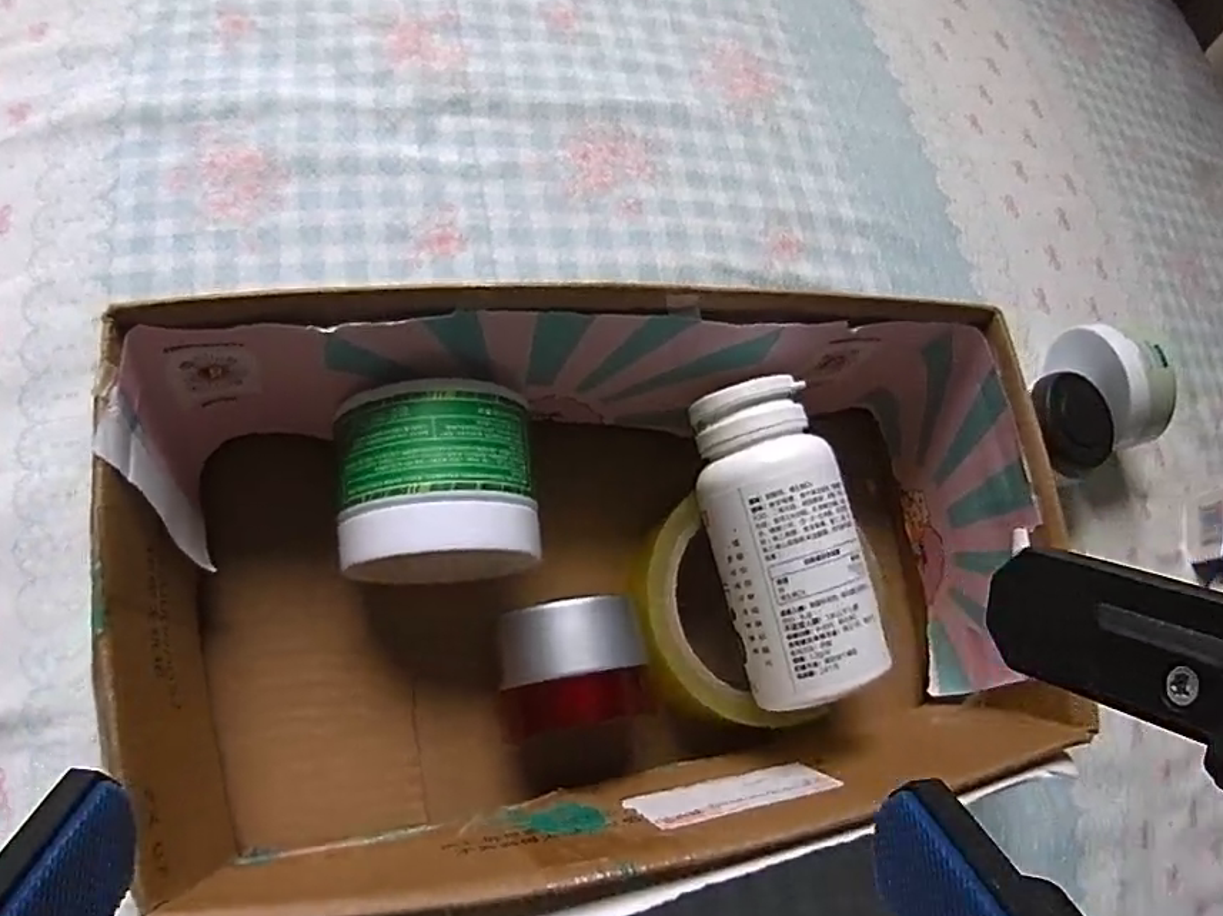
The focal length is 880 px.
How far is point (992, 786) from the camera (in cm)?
24.9
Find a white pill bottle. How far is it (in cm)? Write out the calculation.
Pixel: (791, 552)
Opposite edges: (741, 383), (833, 704)
Size in pixels = √((833 - 741)² + (704 - 383)²) = 334 px
True size ≈ 10.7 cm
Distance from the camera = focal length · true size / size in pixels = 880 · 10.7 / 334 = 28.2 cm
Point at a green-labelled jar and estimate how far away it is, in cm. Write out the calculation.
Pixel: (434, 481)
Opposite edges: (336, 491), (531, 473)
Size in pixels = √((531 - 336)² + (491 - 473)²) = 196 px
True size ≈ 6.3 cm
Distance from the camera = focal length · true size / size in pixels = 880 · 6.3 / 196 = 28.3 cm
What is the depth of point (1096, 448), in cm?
35.9
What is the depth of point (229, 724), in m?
0.297
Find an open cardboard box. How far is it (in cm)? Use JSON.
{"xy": [167, 688], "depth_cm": 24.7}
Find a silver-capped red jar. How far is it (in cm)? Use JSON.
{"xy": [574, 667], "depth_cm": 28.2}
